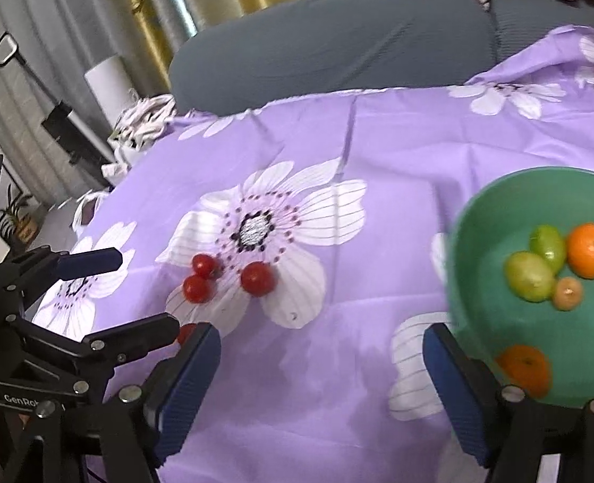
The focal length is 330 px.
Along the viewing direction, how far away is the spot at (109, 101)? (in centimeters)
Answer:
105.6 cm
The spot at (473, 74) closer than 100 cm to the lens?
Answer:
Yep
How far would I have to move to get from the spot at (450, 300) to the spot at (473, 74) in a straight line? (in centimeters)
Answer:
55.5 cm
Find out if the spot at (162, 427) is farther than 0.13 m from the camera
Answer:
Nope
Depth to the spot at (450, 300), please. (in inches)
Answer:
6.2 in
